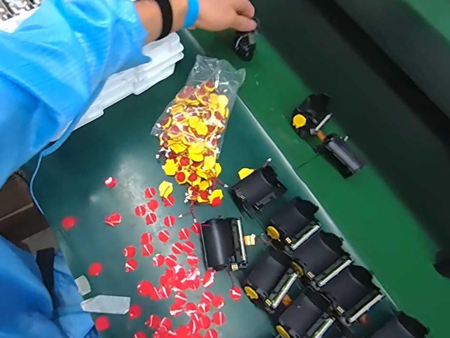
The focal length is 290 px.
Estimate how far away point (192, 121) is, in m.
0.445
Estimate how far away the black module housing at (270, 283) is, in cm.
38.8
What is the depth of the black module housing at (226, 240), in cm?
39.9
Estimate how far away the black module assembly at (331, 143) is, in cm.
48.4
